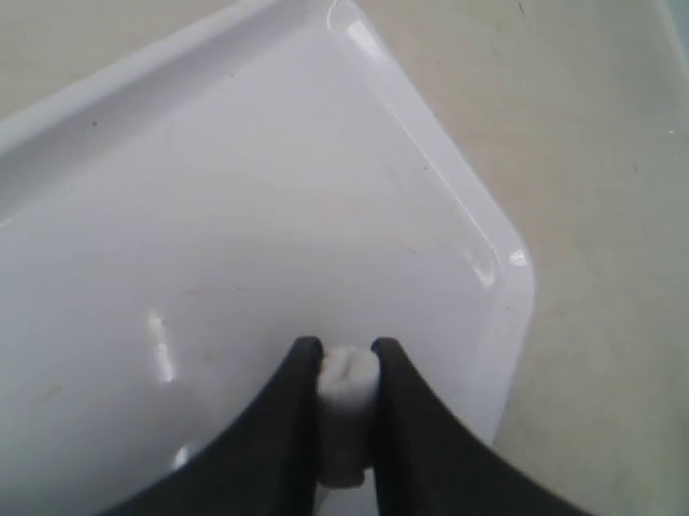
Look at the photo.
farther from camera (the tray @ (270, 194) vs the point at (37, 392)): the tray @ (270, 194)
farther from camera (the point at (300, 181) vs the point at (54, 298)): the point at (300, 181)
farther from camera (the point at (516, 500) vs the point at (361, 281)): the point at (361, 281)
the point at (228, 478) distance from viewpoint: 6.6 centimetres
